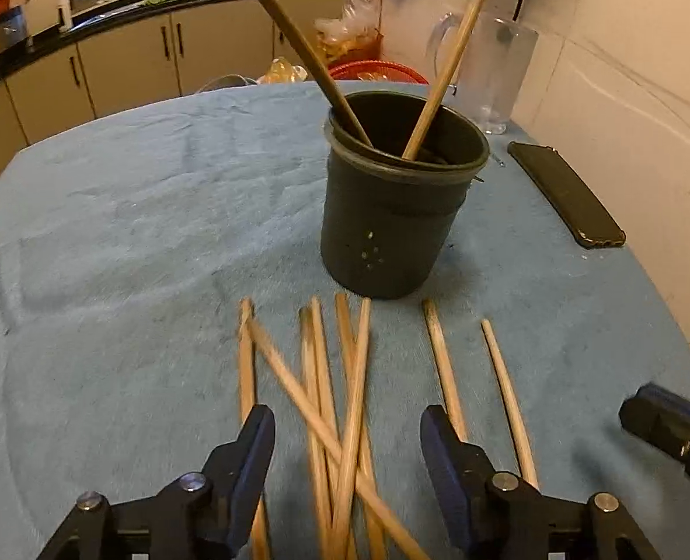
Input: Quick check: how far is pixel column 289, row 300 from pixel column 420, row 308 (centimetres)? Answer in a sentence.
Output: In the real scene, pixel column 289, row 300 and pixel column 420, row 308 are separated by 8.0 cm, point to point.
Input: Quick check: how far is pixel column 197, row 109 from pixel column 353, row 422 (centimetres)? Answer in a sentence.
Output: In the real scene, pixel column 197, row 109 and pixel column 353, row 422 are separated by 38.0 cm, point to point.
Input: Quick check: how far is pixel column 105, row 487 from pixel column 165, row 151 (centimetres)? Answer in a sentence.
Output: In the real scene, pixel column 105, row 487 and pixel column 165, row 151 are separated by 29.4 cm, point to point.
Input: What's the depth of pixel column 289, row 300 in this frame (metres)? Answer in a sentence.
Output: The estimated depth of pixel column 289, row 300 from the camera is 0.210 m.
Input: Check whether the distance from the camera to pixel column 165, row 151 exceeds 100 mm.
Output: yes
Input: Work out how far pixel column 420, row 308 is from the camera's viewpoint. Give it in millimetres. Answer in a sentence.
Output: The distance between the lens and pixel column 420, row 308 is 217 mm.
